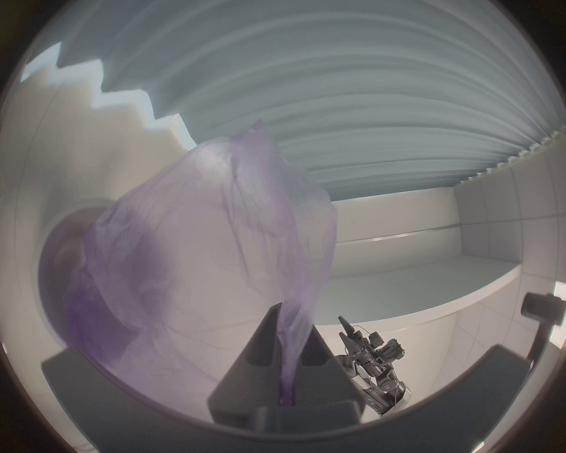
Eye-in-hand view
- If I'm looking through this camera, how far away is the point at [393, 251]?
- about 63.8 inches
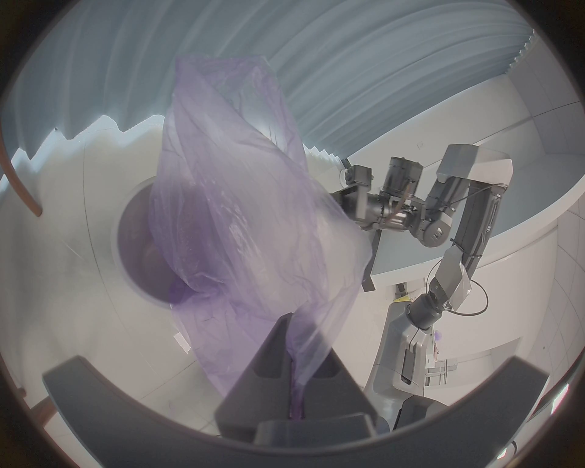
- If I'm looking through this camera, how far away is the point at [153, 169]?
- about 14.9 inches
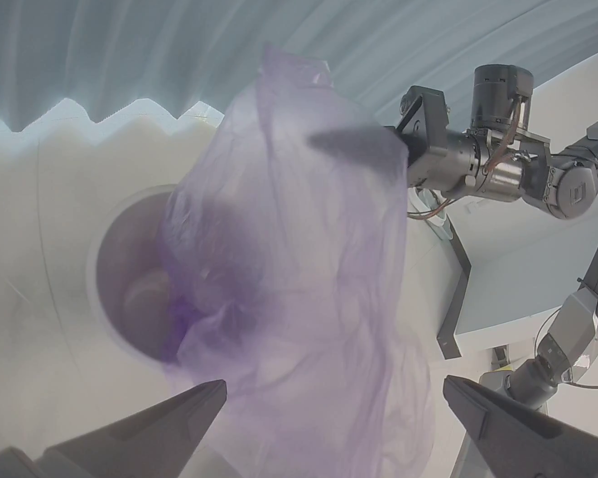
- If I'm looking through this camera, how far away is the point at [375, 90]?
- about 32.2 inches
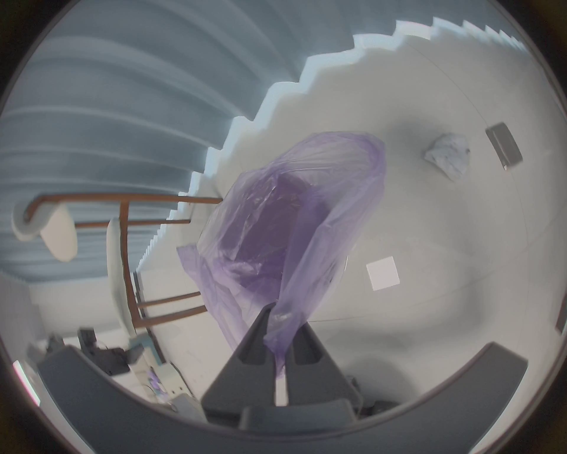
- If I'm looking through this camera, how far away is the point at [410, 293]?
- about 11.1 inches
